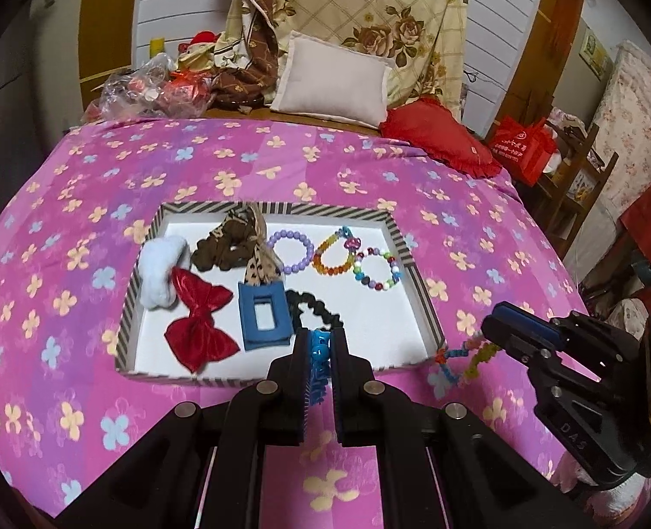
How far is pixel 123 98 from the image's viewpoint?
1.679 ft

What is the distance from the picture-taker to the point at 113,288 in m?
0.25

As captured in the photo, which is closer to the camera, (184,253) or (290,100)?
(184,253)

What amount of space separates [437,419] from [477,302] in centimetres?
35.4

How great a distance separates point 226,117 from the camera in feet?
2.27

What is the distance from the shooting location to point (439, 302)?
0.34 metres

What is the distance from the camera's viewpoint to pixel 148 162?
0.42m

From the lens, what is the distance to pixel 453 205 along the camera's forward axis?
1.727ft

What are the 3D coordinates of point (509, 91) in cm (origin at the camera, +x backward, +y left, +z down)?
(-89.0, -94.9, -89.5)

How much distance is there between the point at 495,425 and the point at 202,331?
0.35m

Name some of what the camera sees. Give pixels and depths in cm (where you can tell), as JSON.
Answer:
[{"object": "black scrunchie", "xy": [310, 310], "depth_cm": 29.1}, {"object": "brown scrunchie", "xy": [224, 245], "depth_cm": 29.9}, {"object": "pink flowered bedspread", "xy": [364, 164], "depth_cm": 53.4}, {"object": "blue bead bracelet", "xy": [318, 368]}, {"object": "red bow", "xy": [199, 323], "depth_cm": 23.1}, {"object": "white scrunchie", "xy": [159, 276], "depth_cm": 22.9}]

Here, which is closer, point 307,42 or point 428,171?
point 428,171

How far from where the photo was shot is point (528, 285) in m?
0.42

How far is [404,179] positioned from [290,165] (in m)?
0.26

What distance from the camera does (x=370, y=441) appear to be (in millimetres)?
67

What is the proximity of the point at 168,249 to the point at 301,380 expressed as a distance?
23.6 cm

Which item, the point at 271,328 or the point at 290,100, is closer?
the point at 271,328

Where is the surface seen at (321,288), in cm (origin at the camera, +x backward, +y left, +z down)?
(-31.4, 0.4, 2.8)
